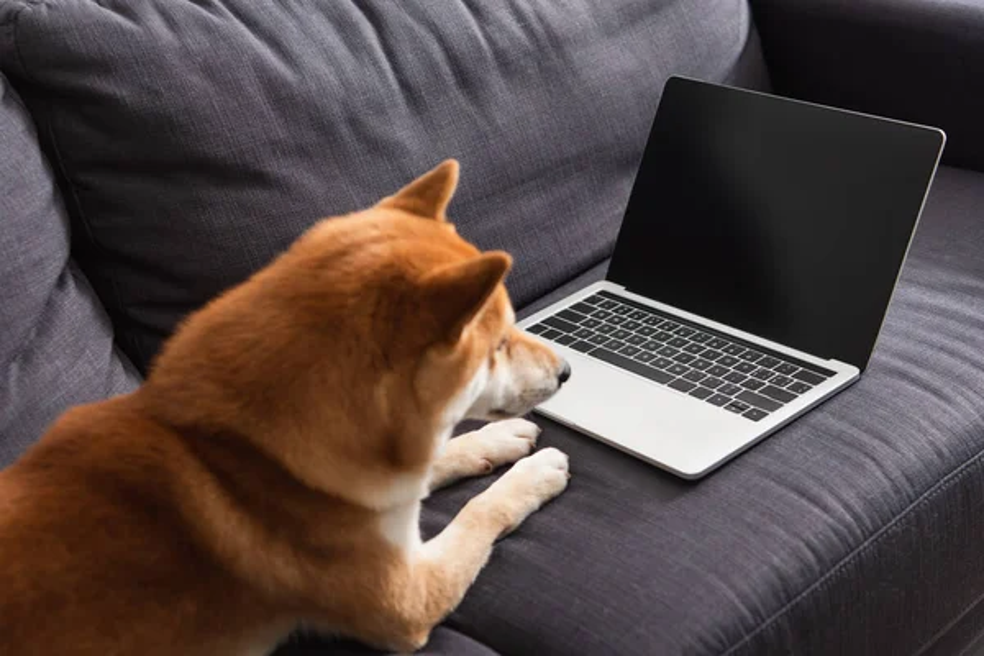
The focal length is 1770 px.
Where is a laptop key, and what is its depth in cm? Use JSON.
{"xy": [632, 366], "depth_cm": 158.6}
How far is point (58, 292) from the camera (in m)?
1.469
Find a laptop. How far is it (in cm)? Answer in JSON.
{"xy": [740, 274], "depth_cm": 165.2}
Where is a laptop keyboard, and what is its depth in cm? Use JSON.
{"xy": [681, 355], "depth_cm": 160.1}
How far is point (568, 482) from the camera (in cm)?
146.2
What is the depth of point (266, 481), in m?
1.288
